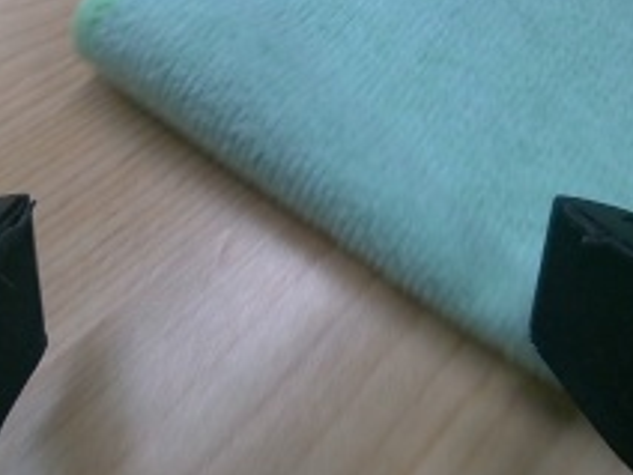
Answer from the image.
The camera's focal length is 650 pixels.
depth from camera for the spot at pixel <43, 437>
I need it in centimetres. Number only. 10.8
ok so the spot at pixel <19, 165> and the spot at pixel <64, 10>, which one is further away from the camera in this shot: spot at pixel <64, 10>
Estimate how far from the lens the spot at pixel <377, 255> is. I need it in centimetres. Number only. 12.7
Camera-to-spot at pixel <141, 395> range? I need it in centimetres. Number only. 11.3
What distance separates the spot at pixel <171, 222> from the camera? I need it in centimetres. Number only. 12.9
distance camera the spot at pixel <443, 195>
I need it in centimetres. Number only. 13.0
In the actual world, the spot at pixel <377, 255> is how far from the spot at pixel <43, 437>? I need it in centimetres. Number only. 7.0
